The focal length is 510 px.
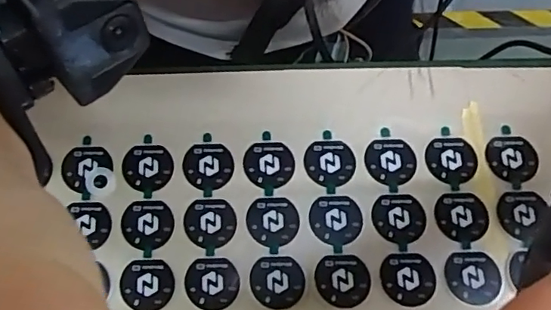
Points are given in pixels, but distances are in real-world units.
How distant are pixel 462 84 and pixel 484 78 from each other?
0.037 feet

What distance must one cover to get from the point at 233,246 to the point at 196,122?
0.205 feet

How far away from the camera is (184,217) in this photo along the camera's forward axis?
0.232 meters

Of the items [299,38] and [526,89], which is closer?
[526,89]

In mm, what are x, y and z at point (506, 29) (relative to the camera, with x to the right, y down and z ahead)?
(493, -275, 1205)

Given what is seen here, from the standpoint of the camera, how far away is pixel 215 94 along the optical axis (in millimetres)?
246

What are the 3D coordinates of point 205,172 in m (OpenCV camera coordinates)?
(-0.034, 0.008, 0.240)

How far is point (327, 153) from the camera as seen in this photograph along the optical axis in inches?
9.88

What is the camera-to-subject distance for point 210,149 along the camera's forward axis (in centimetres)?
24.3

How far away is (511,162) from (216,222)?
0.475 feet

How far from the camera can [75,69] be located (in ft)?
0.429

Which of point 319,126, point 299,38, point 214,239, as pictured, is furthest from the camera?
point 299,38

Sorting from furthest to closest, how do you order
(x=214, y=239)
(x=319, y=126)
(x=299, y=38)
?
(x=299, y=38) → (x=319, y=126) → (x=214, y=239)

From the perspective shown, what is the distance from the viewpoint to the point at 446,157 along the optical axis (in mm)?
260

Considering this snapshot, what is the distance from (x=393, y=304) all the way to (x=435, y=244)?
1.36 inches

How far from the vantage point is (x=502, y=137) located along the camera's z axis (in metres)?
0.268

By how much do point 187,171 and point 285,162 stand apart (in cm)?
4.7

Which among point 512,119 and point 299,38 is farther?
point 299,38

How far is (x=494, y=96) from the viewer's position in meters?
0.273

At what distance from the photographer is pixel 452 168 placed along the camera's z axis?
25.8 centimetres

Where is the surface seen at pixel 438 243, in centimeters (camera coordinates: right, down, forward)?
(7.3, 4.0, 24.7)

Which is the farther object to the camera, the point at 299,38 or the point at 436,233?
the point at 299,38

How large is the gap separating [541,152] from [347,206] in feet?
0.327
